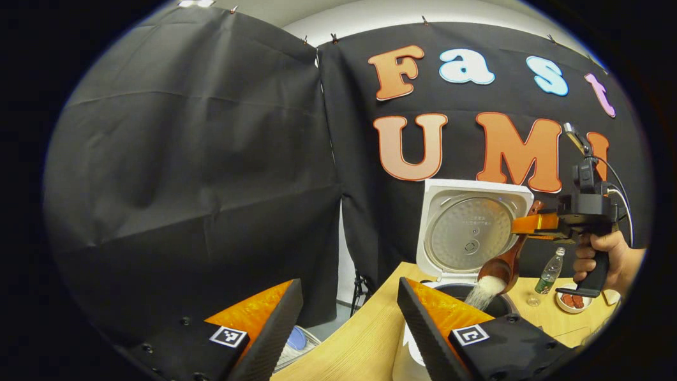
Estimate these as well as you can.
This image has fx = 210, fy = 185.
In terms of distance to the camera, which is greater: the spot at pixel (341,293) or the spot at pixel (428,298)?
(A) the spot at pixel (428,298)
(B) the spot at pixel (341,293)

(B) the spot at pixel (341,293)

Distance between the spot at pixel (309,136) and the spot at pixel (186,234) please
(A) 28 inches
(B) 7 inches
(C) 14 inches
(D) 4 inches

(A) 28 inches

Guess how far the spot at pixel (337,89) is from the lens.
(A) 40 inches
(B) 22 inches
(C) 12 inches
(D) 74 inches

(A) 40 inches

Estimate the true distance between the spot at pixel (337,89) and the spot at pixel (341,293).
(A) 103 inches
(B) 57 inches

(B) 57 inches

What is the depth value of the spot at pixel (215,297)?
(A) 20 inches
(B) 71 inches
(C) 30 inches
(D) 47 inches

(A) 20 inches

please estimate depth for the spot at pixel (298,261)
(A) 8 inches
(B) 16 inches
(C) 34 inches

(C) 34 inches

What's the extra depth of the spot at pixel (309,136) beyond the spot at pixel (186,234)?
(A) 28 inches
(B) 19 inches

(B) 19 inches

